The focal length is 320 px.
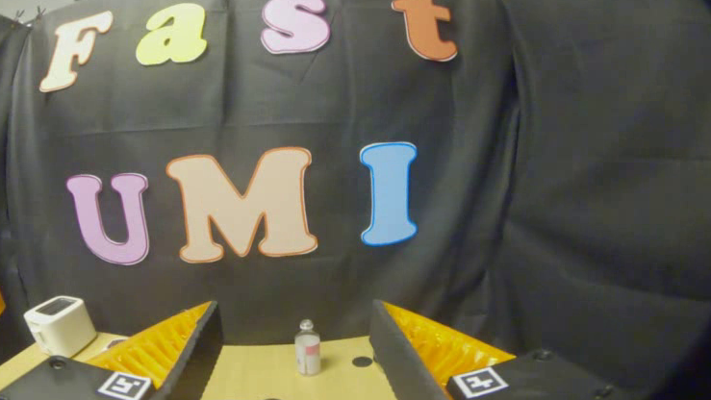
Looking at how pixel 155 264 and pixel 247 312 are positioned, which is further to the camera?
pixel 247 312

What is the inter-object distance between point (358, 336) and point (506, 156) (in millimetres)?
800

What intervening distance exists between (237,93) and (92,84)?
441 millimetres

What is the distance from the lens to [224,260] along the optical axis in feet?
2.451

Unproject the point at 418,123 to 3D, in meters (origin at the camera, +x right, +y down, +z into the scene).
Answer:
(0.185, -0.242, 0.849)

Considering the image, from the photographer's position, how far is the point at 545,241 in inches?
31.54

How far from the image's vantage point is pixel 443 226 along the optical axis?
2.932 feet

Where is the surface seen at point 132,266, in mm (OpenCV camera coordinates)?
(-595, 226, 665)

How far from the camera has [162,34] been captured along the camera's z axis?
61.5 cm

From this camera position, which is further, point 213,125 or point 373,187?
point 373,187

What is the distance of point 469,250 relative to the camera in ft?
3.145

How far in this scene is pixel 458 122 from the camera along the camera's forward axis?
0.897 meters

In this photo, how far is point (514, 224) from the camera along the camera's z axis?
3.036ft

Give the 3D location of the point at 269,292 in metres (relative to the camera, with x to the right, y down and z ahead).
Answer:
(-0.224, 0.293, 0.789)

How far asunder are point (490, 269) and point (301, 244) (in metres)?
0.665

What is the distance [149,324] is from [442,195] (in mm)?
977

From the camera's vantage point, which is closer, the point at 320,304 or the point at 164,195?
the point at 164,195

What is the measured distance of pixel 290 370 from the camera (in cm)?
68.6

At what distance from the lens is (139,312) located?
681 millimetres

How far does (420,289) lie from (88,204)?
1.000m

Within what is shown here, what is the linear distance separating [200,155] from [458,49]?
88.1 centimetres
